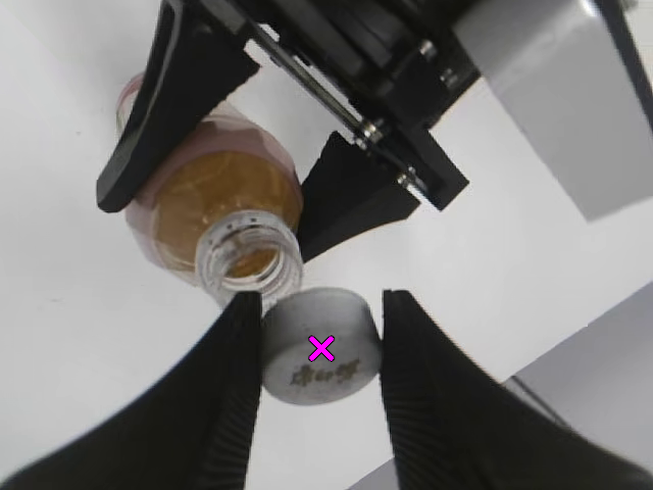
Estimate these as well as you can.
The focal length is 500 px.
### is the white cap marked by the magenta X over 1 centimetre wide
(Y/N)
Y

